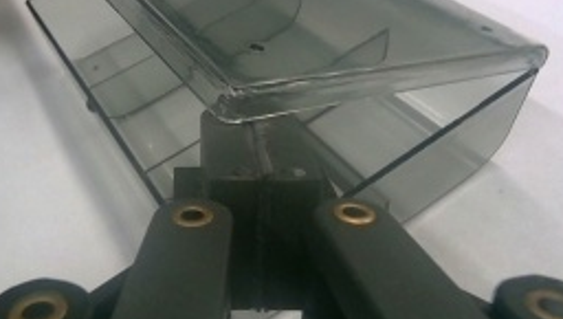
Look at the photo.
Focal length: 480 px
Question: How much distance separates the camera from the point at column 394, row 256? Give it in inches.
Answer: approximately 2.7 inches

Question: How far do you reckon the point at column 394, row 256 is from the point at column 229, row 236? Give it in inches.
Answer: approximately 0.9 inches

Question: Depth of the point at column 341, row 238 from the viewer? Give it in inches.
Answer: approximately 2.8 inches

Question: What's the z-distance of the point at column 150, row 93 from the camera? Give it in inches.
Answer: approximately 9.0 inches

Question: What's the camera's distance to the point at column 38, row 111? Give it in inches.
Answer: approximately 8.9 inches

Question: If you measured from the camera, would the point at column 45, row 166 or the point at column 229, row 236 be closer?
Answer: the point at column 229, row 236

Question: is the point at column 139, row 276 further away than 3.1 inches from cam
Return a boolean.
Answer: false

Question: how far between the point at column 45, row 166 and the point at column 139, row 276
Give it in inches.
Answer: approximately 6.7 inches

